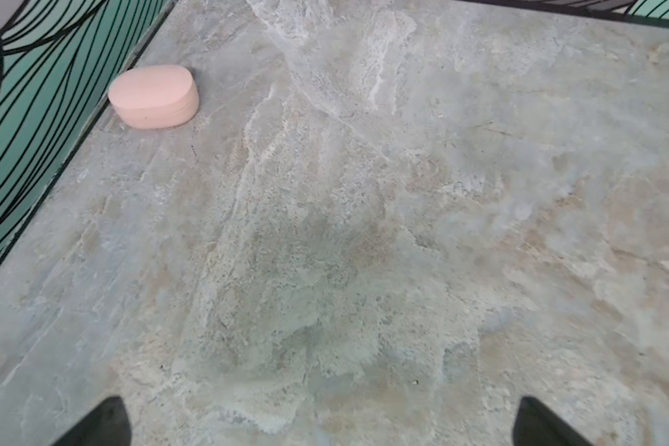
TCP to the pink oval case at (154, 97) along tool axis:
21.2cm.
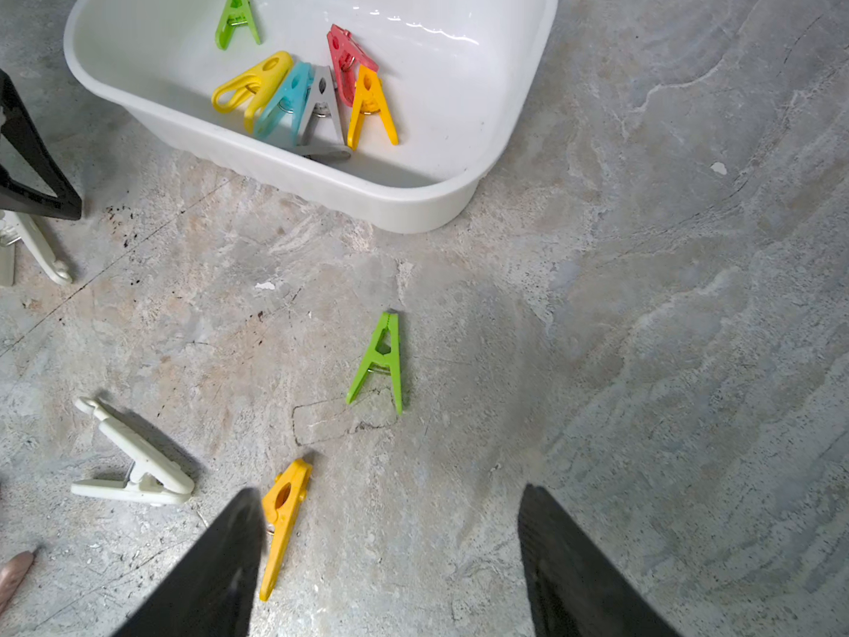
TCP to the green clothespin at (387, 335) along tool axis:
12.3cm.
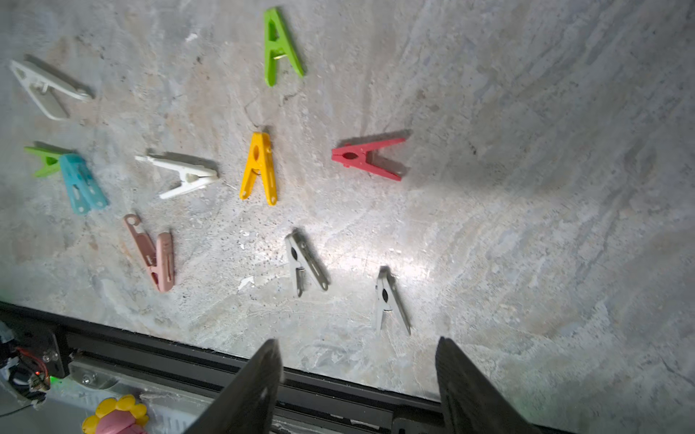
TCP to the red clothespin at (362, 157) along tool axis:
12.2cm.
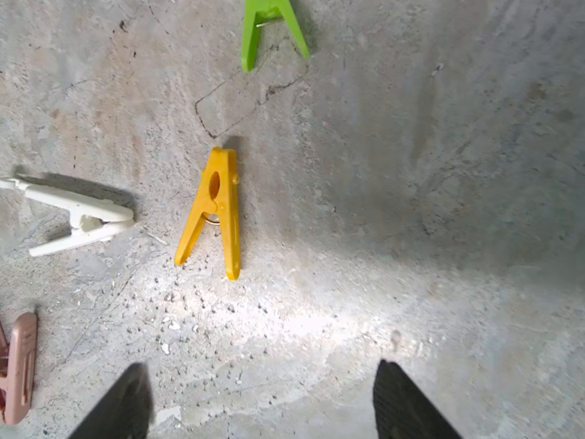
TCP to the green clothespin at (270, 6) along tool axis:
10.7cm.
